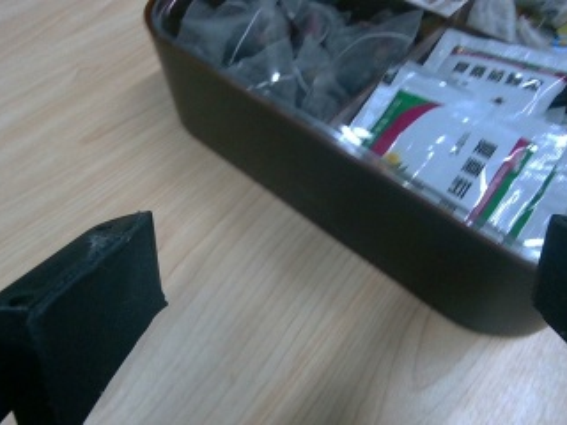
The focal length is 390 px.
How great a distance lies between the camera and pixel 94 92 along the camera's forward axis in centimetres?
26.4

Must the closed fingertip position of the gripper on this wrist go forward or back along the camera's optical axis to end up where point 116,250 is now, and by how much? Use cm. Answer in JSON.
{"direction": "back", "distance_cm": 3.8}

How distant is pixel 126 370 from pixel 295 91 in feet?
0.473

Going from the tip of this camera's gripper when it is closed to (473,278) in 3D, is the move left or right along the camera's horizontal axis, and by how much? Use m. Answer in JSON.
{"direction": "right", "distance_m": 0.053}

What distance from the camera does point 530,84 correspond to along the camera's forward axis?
172mm

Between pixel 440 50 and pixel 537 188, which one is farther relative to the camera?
pixel 440 50

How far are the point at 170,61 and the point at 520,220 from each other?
17.3 centimetres

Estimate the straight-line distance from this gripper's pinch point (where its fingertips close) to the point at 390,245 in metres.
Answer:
0.057

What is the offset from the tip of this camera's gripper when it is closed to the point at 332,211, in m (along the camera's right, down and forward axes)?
(0.005, -0.008, 0.065)

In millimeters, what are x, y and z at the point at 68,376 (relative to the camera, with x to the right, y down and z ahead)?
(-34, 26, 63)

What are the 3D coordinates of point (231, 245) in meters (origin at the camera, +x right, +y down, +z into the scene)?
(-0.026, 0.016, 0.194)

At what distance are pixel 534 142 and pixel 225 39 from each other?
0.152 metres

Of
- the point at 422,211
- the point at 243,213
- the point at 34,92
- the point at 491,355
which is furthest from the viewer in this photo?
the point at 34,92

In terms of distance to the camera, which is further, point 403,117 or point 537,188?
point 403,117

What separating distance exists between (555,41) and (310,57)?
0.158m

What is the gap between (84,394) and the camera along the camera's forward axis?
0.218 feet

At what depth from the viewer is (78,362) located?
0.065 metres

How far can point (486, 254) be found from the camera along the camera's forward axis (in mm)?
124

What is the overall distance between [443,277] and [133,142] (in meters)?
0.189

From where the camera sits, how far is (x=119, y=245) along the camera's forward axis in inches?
2.94

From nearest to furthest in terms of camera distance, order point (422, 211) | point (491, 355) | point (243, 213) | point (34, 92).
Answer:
1. point (422, 211)
2. point (491, 355)
3. point (243, 213)
4. point (34, 92)

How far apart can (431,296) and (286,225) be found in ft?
0.256

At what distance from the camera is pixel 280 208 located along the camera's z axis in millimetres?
205

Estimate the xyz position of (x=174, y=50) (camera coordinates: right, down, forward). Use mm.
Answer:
(-51, -76, 184)

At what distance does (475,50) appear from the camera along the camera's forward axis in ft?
0.642

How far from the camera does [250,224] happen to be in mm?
200
